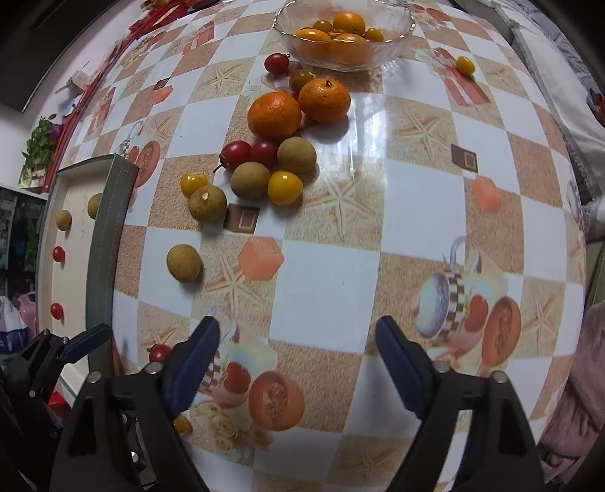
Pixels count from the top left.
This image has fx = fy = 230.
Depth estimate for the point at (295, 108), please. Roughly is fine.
Around 13 cm
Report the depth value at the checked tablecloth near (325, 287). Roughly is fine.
Around 14 cm
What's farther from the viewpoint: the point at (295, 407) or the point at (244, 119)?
The point at (244, 119)
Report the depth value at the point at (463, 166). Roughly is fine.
Around 13 cm
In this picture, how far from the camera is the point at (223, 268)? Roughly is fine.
Around 16 cm
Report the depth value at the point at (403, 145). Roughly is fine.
Around 14 cm
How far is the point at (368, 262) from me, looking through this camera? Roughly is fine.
Around 14 cm
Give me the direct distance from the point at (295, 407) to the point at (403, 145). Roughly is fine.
Around 20 cm
